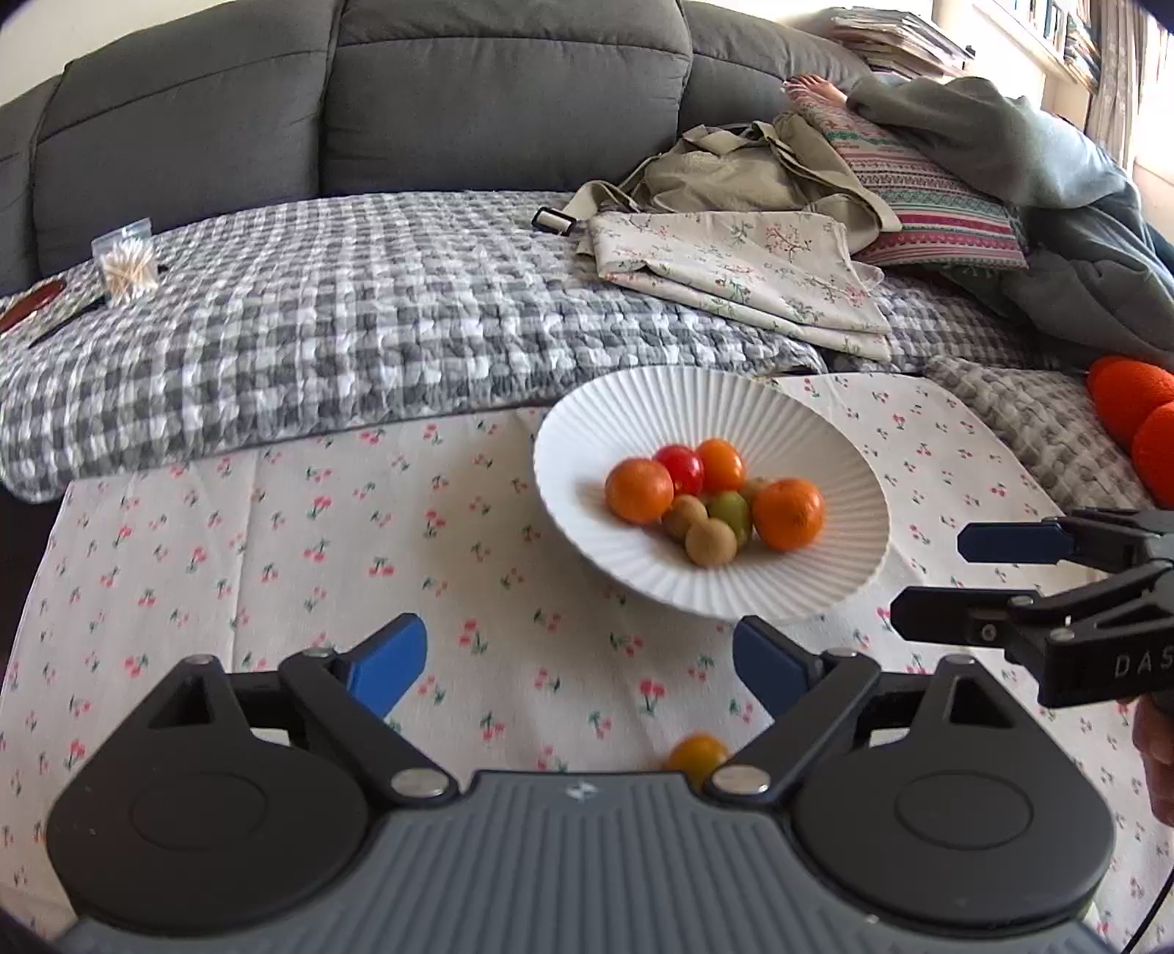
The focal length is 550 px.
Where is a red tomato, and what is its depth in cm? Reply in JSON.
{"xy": [679, 459], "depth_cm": 31.1}
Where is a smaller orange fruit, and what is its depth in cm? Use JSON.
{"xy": [637, 488], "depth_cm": 28.5}
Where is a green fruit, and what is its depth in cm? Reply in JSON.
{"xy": [727, 508], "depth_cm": 29.7}
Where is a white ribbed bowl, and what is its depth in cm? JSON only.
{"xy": [633, 412], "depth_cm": 35.7}
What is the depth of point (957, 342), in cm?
52.9
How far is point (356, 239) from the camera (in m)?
0.505
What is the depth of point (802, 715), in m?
0.073
